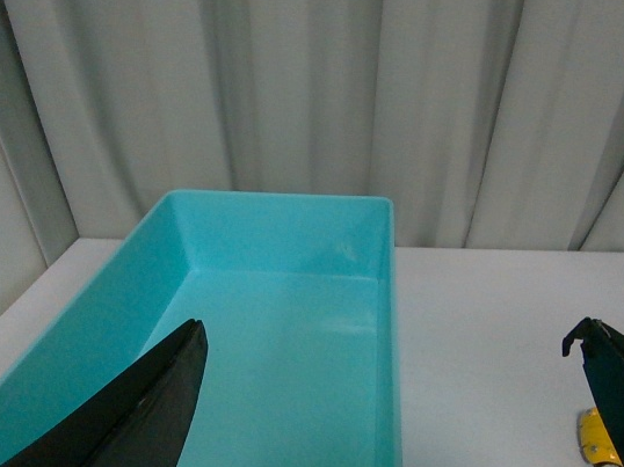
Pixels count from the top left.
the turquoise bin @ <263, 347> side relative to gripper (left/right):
Left.
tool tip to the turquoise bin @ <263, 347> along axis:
0.244m.
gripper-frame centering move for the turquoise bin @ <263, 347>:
0.083m to the left, 0.249m down.
